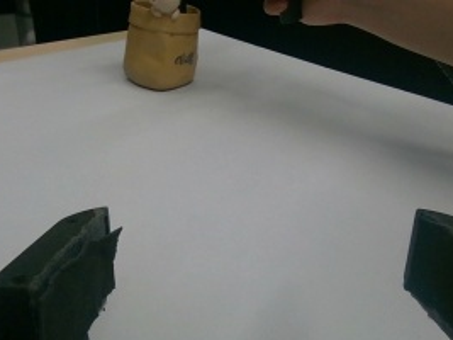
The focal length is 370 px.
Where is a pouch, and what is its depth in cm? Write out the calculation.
Location: (160, 51)
Opposite edges: (127, 43), (198, 47)
Span in the image = √((198 - 127)² + (47 - 43)²) = 71 px
Real span ≈ 7.5 cm
Distance from the camera = focal length · real span / span in the image = 370 · 7.5 / 71 = 39.1 cm
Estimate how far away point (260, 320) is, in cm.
18.9
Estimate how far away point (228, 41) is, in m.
0.60
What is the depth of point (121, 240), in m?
0.22
